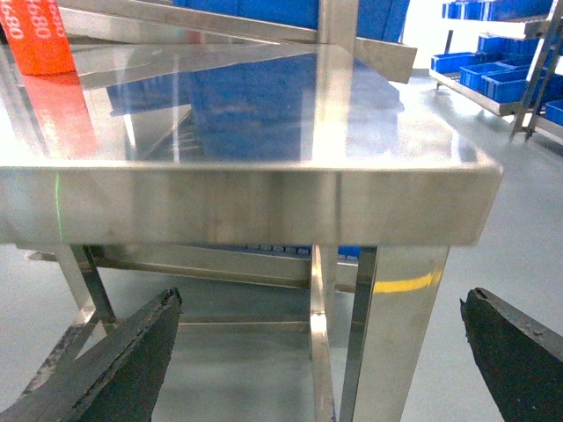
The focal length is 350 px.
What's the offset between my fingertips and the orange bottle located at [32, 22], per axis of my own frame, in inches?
left 10.5 in, up 2.6 in, forward 12.4 in
